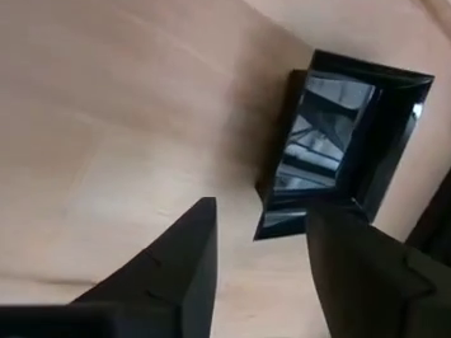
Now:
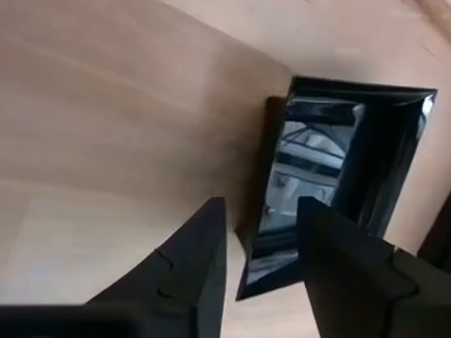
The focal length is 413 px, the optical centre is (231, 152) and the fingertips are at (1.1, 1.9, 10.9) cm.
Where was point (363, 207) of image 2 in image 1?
[363, 183]
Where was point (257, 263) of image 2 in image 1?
[272, 213]
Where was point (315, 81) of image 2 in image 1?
[332, 57]
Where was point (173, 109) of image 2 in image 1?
[213, 72]
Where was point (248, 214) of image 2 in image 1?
[266, 172]
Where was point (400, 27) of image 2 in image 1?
[406, 21]
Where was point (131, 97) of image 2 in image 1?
[179, 56]
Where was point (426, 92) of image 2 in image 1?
[424, 77]
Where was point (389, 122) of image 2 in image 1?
[391, 104]
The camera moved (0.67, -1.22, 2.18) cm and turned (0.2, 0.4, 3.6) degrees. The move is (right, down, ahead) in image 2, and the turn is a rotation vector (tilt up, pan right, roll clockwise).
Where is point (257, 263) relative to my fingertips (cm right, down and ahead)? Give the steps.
Match in image 1: (272, 213)
Lens distortion: small
With the camera's turn undone = (272, 213) rotated by (-0.2, -0.4, -3.6) degrees = (273, 212)
Shift in y = 212 - 263 = -51 px
Pixels from centre = 212 - 152 = 60 px
Depth = (focal length · move down - pixels from centre · move ahead) / shift = (413 · (-1.22) - 60 · 2.18) / (-51) = (-503.86 - 130.8) / (-51) = -634.66 / (-51) = 12.4 cm
Right of the camera = (x - centre x) · depth / focal length = (257 - 231) · 12.4 / 413 = 0.8 cm
Down from the camera = (y - centre y) · depth / focal length = (263 - 152) · 12.4 / 413 = 3.3 cm
Offset = (right, down, depth) - fingertips = (0.8, 3.3, 12.4) - (1.1, 1.9, 10.9) = (-0.3, 1.4, 1.5) cm
Between the fingers? no
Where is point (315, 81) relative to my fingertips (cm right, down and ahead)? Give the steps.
Match in image 1: (332, 57)
Lens distortion: small
With the camera's turn undone = (332, 57) rotated by (-0.2, -0.4, -3.6) degrees = (323, 53)
Shift in y = 53 - 81 = -28 px
Pixels from centre = 53 - 152 = -99 px
Depth = (focal length · move down - pixels from centre · move ahead) / shift = (413 · (-1.22) - (-99) · 2.18) / (-28) = (-503.86 - (-215.82)) / (-28) = -288.04 / (-28) = 10.3 cm
Right of the camera = (x - centre x) · depth / focal length = (315 - 231) · 10.3 / 413 = 2.1 cm
Down from the camera = (y - centre y) · depth / focal length = (81 - 152) · 10.3 / 413 = -1.8 cm
Offset = (right, down, depth) - fingertips = (2.1, -1.8, 10.3) - (1.1, 1.9, 10.9) = (1.0, -3.7, -0.6) cm
Between the fingers? no
